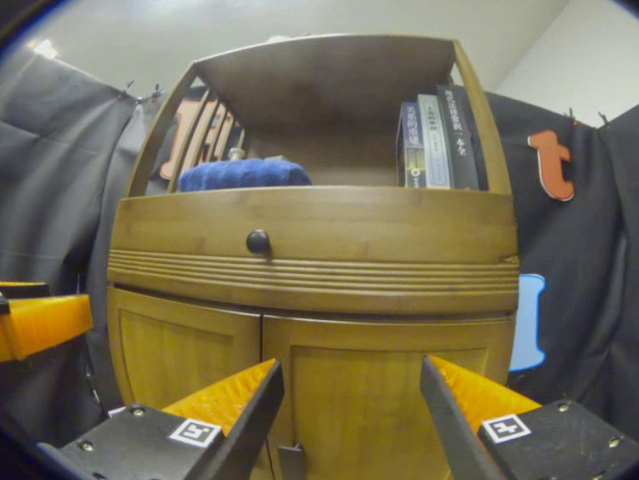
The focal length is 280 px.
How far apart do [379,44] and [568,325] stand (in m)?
0.969

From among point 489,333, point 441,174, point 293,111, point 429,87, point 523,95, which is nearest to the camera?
point 489,333

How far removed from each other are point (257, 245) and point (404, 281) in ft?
0.496

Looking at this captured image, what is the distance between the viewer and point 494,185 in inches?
11.34

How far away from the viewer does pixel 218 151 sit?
670mm

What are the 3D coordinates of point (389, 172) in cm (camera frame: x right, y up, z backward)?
(17.0, 19.1, -64.3)

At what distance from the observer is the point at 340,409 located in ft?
0.798

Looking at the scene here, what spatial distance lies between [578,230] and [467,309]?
74.4cm

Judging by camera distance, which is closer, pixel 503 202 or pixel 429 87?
pixel 503 202

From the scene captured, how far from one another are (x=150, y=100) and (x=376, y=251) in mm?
1084

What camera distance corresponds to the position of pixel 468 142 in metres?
0.381

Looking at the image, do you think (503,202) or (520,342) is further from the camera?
(520,342)

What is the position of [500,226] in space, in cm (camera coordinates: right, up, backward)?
(19.6, 1.8, -25.1)

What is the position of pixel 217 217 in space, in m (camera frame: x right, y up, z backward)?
(-0.121, 0.030, -0.307)

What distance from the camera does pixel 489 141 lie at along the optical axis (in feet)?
1.015

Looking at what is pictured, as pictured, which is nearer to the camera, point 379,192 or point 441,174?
point 379,192

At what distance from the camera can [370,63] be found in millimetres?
471

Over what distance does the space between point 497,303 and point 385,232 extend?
0.146 meters

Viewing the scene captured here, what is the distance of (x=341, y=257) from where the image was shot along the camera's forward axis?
27.1 cm

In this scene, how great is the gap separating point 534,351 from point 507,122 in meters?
0.854

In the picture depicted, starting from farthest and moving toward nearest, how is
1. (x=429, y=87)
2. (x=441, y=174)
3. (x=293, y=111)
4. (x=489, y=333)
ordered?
(x=293, y=111) > (x=429, y=87) > (x=441, y=174) > (x=489, y=333)

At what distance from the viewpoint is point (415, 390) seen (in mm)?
233

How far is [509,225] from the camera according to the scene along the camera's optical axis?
0.249m
